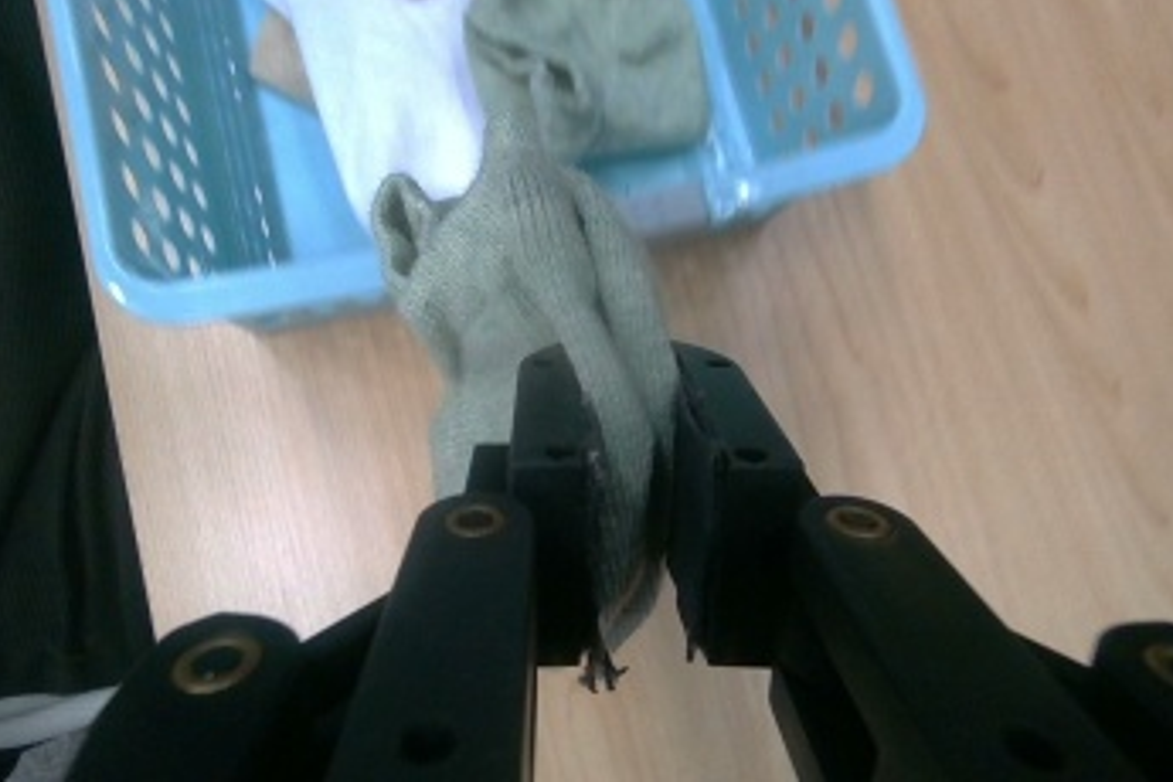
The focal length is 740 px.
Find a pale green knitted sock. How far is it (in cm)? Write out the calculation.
Position in the image: (583, 45)
Opposite edges: (470, 62), (702, 62)
Apparent size = 702 - 470 = 232 px
Physical size ≈ 8.0 cm
Depth = focal length * physical size / apparent size = 740 * 8.0 / 232 = 25.5 cm
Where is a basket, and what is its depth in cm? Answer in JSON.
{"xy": [229, 239], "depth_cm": 24.6}
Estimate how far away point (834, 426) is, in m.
0.267
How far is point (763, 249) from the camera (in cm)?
27.4
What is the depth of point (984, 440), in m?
0.271
